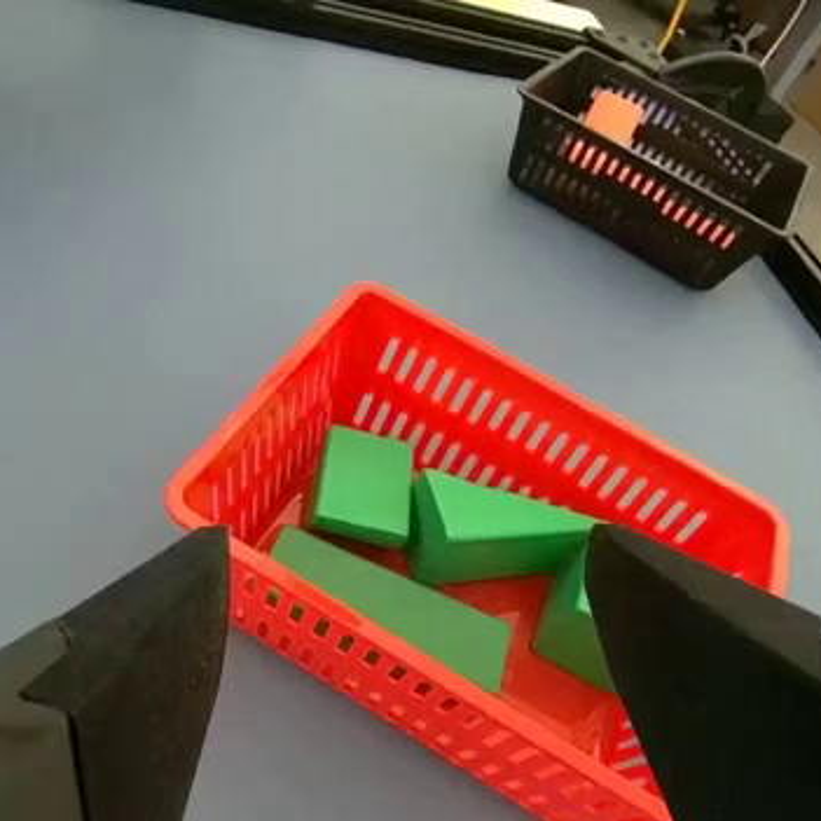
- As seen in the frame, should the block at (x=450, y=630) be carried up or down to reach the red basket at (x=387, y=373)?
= up
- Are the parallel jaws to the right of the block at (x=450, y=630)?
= no
